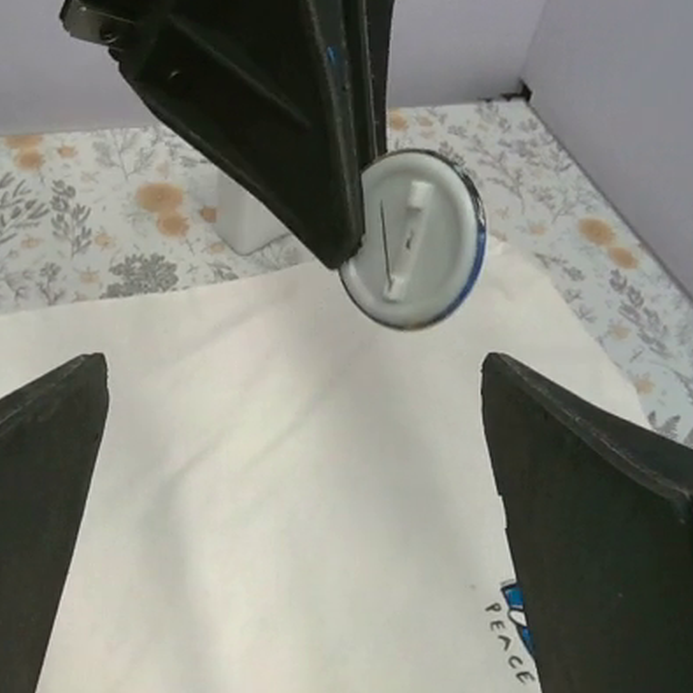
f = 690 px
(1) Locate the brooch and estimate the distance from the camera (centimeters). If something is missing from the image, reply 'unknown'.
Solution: [413, 264], 16.9 cm
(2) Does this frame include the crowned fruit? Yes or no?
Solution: no
